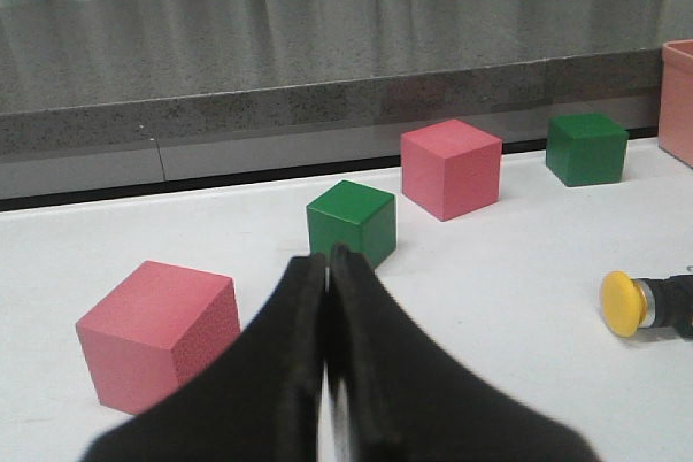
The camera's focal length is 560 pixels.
The depth of the green cube at pixel (354,215) is 39.9 cm.
Projected onto the approach axis, the distance from the fingertips to the pink box at pixel (166,323) comes to 15.3 cm.
The lateral move that lines the hand up with the pink box at pixel (166,323) is 8.1 cm to the left.
The side offset from the fingertips to the green cube at pixel (354,215) works out to 2.4 cm to the right.
